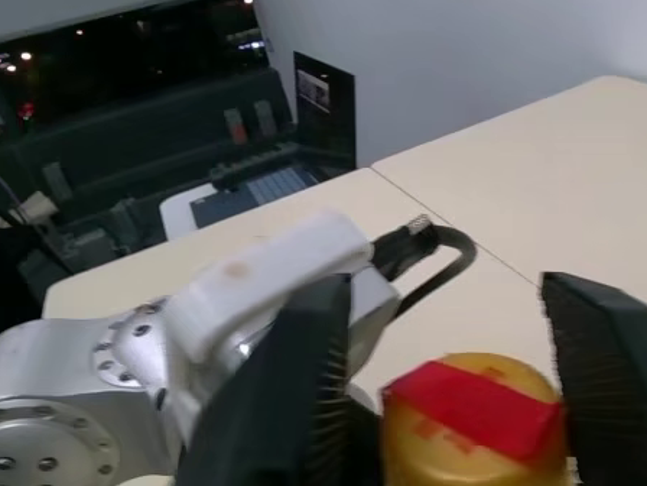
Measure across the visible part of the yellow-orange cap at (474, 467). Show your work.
True size: about 2.8 cm
Endpoints: (383, 470), (568, 464)
Size in pixels = sqrt((568 - 383)^2 + (470 - 464)^2) = 185 px
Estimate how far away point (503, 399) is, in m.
0.088
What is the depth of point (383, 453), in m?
0.091
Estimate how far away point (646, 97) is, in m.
0.728
